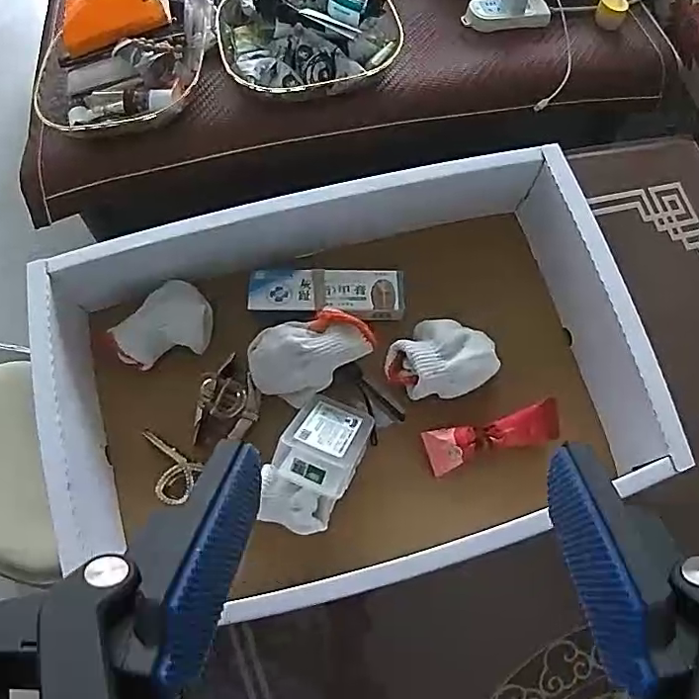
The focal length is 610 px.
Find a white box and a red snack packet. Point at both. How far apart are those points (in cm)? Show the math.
White box: pixel (528, 182), depth ~ 57.3 cm
Red snack packet: pixel (528, 427), depth ~ 51.1 cm
Gap in the image plane ~ 22.4 cm
Depth gap = 57.3 - 51.1 = 6.2 cm
Total distance = sqrt(gap in the image plane**2 + depth gap**2) = sqrt(22.4**2 + 6.2**2) = 23.2 cm
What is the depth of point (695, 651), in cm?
6.4
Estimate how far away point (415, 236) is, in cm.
60.6
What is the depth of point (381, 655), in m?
0.454
